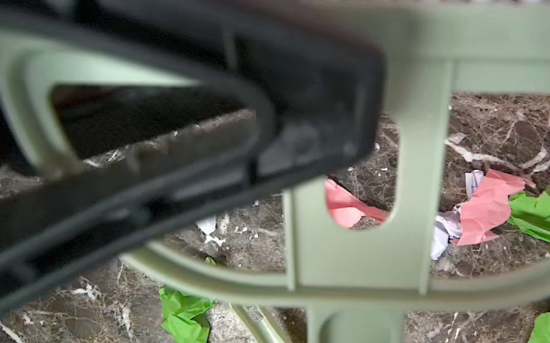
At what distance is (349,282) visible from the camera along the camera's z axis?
0.070 meters

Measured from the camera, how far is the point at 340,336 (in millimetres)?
79

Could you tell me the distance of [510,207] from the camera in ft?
0.910

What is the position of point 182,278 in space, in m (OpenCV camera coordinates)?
(-0.016, 0.019, 0.078)

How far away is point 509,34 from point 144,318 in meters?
0.403

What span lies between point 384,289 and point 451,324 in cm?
27.3

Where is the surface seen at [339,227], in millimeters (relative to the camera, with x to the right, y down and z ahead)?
(12, 9, 69)

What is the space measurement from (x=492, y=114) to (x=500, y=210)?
0.074 m

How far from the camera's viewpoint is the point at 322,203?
68mm

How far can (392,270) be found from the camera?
6.8 centimetres

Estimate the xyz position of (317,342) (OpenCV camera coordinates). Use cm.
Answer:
(0.9, 3.2, 8.0)

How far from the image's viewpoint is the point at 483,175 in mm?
287

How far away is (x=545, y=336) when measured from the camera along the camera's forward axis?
9.96 inches

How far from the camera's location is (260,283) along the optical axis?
7.7cm

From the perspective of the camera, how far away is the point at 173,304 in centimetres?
35.9
